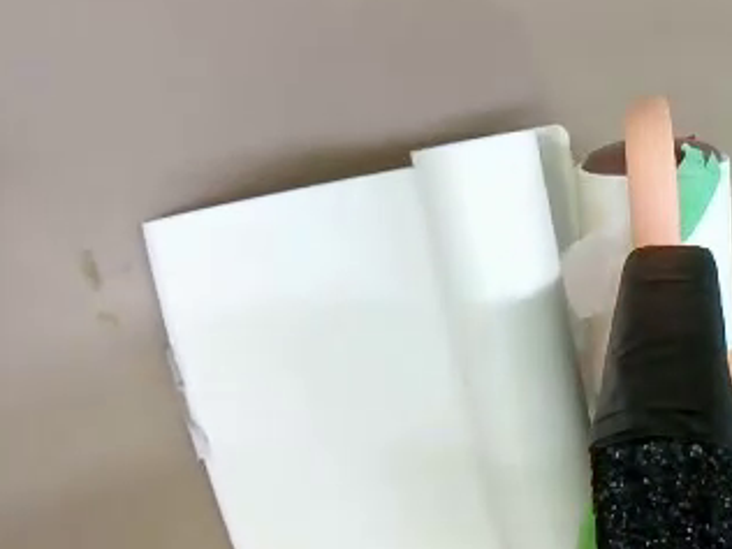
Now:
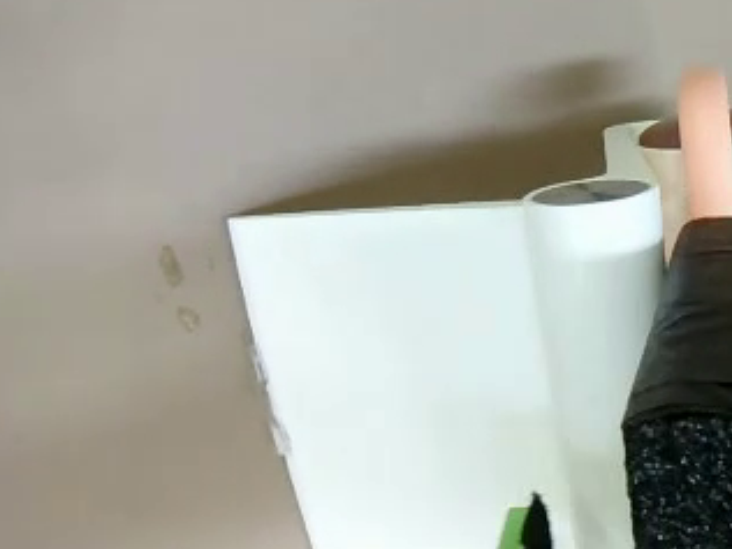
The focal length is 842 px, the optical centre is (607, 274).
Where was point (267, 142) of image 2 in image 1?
[179, 152]
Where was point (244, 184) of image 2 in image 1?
[158, 191]
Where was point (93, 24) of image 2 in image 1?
[19, 42]
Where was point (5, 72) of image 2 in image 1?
out of view
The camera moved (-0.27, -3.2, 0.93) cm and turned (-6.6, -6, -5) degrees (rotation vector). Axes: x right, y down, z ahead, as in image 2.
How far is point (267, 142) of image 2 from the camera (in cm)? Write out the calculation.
Same point in image 1: (179, 152)
Lens distortion: too large to triangulate
Depth ≈ 20.0 cm
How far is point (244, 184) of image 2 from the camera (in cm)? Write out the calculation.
Same point in image 1: (158, 191)
Lens distortion: too large to triangulate
Depth ≈ 19.8 cm
